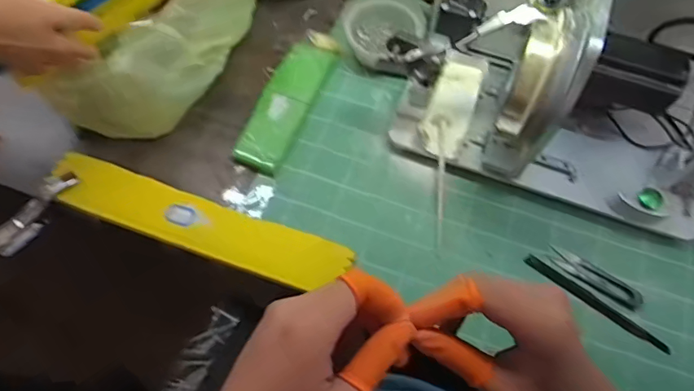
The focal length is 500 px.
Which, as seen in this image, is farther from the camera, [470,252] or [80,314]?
[80,314]

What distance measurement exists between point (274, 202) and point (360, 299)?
0.29m

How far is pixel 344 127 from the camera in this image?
0.60m

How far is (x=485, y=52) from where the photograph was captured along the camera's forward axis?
59.7 cm

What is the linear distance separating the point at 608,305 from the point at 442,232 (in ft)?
0.59

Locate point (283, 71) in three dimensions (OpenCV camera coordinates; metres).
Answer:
(-0.078, -0.154, 0.612)

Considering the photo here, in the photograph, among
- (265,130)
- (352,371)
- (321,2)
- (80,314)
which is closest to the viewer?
(352,371)

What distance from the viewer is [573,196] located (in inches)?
21.30

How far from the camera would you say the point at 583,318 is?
0.50m

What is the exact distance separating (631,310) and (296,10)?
21.46 inches

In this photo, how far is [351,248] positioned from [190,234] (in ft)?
0.57

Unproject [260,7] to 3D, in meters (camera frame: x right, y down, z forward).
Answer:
(-0.119, -0.258, 0.680)

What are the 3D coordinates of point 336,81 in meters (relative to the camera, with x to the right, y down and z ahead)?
(-0.014, -0.144, 0.622)

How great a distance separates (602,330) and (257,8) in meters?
0.57

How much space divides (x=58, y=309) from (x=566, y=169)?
111.3 centimetres

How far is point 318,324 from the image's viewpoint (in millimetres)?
276

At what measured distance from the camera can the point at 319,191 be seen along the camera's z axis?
1.856 ft

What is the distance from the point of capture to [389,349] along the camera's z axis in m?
0.30

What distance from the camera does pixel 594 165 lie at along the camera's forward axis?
0.55m

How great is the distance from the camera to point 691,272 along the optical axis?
51.9 cm

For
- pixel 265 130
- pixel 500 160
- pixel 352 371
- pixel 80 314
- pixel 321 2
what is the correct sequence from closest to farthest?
1. pixel 352 371
2. pixel 500 160
3. pixel 265 130
4. pixel 321 2
5. pixel 80 314

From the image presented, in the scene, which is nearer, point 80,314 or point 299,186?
point 299,186

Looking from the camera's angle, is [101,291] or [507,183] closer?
[507,183]
